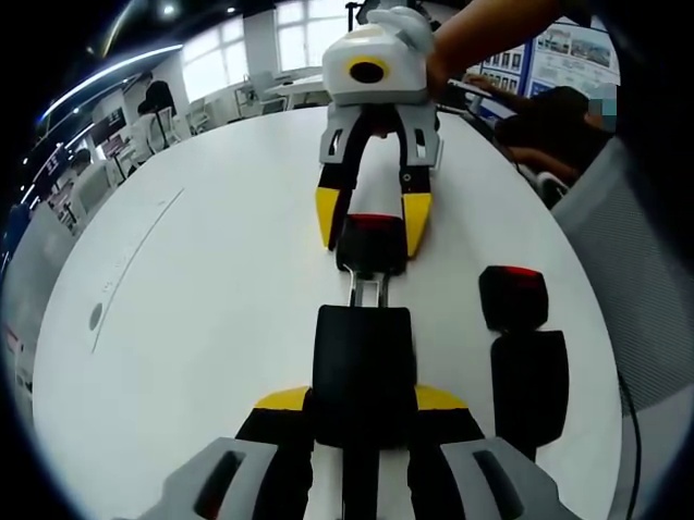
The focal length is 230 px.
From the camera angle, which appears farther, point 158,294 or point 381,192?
point 381,192

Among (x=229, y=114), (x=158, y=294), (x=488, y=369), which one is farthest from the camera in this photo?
(x=229, y=114)

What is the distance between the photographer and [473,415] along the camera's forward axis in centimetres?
10.0

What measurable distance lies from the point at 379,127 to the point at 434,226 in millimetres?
109

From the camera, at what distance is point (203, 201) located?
25.7cm

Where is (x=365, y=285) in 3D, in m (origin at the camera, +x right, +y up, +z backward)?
(0.013, -0.018, -0.164)

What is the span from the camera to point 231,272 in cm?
17.8

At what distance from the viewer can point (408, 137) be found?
15.8 cm

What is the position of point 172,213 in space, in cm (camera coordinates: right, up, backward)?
(-24.4, 6.9, -25.1)

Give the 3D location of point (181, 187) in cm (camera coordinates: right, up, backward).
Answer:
(-27.8, 12.7, -30.1)

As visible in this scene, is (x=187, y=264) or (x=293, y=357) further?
(x=187, y=264)

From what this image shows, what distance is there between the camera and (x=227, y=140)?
17.08 inches

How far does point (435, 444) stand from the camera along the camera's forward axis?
0.052m

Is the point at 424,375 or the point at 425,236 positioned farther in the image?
the point at 425,236

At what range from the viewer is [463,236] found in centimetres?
19.4

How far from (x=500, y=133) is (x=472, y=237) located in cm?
94.5

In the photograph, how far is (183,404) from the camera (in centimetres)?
10.6

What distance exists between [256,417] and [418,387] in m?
0.072

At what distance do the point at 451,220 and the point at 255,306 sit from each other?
19.2 cm

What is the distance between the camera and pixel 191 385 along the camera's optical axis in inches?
4.55

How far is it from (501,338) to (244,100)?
477.3 cm

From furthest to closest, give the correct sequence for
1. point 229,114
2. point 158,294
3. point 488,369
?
point 229,114, point 158,294, point 488,369
